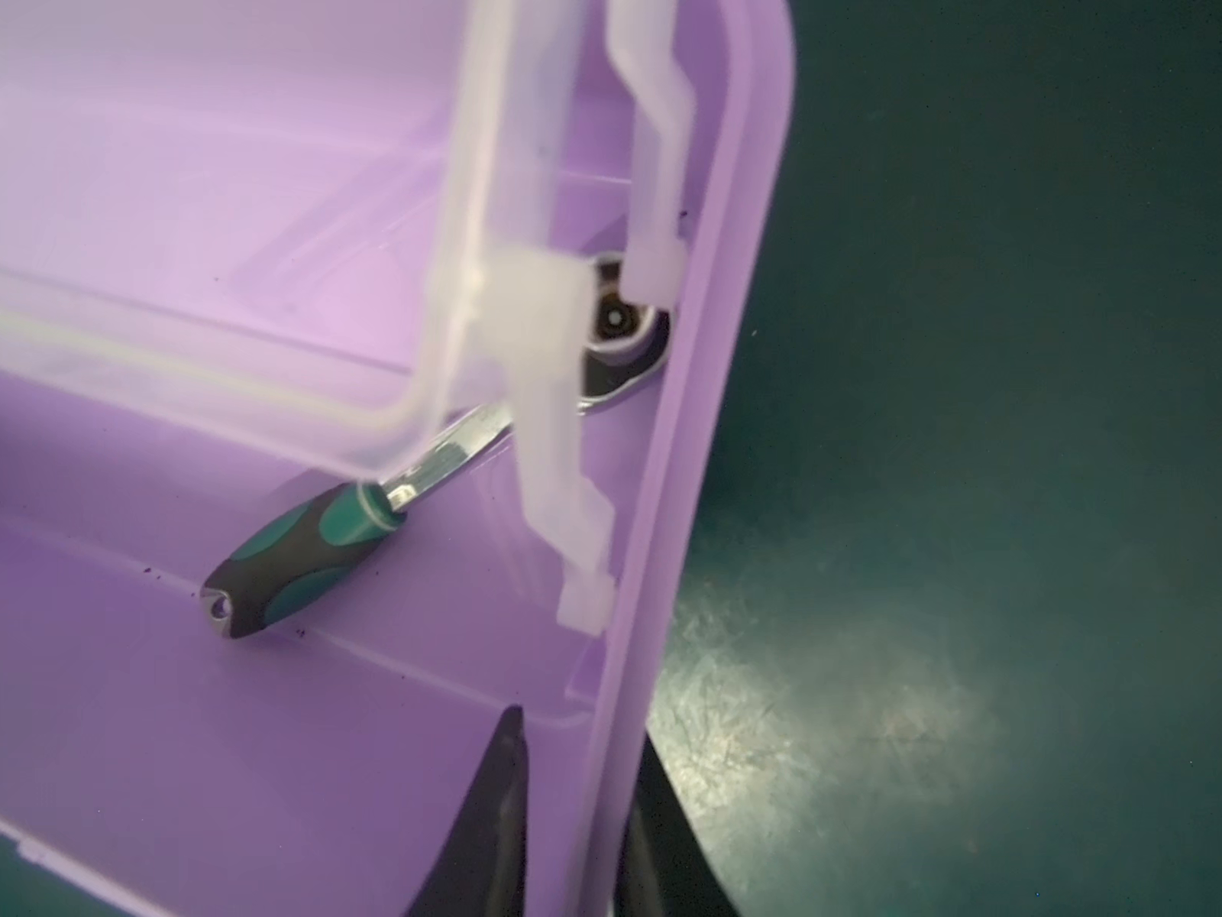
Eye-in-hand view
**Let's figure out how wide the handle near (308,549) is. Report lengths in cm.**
2.3

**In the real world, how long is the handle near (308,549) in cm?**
6.1

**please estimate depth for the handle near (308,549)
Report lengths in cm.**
13.7

